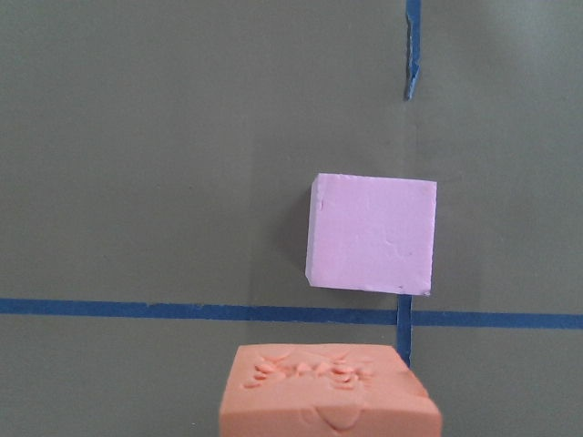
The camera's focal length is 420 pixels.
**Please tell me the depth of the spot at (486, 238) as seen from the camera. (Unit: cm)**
Roughly 27.8 cm.

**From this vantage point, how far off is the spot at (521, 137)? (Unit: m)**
The depth is 0.281 m.

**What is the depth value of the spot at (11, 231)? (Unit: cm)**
The camera is 27.1 cm from the spot at (11, 231).

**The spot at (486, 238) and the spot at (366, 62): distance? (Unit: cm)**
That's roughly 14.0 cm.

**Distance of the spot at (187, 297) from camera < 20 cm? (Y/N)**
N

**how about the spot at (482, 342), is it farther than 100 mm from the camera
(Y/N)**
Y

